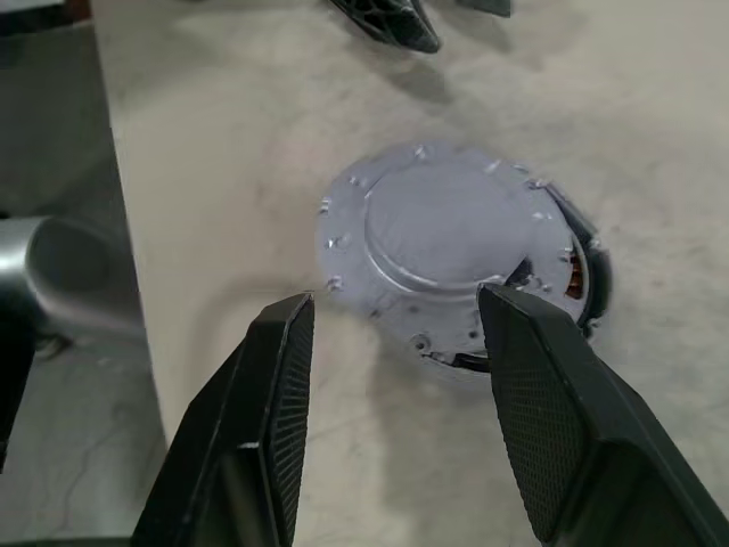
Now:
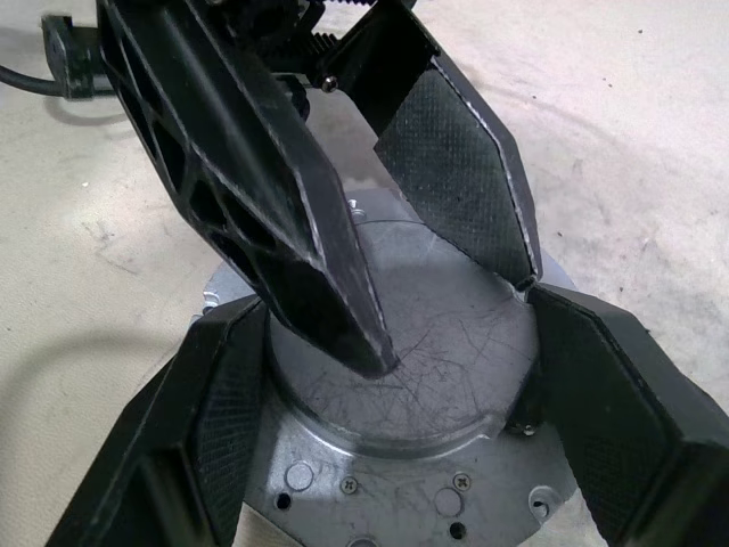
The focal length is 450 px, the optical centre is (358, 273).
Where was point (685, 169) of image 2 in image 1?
out of view
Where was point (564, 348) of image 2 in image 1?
on the gripper
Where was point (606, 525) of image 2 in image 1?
on the gripper
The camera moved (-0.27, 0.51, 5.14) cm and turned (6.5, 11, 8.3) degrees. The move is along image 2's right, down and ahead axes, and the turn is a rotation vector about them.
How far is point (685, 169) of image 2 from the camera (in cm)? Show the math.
In image 1: out of view, so can't triangulate
Depth ≈ 20.2 cm
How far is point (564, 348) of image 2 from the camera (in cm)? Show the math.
In image 1: it moves with the camera, so can't triangulate
Depth ≈ 8.6 cm
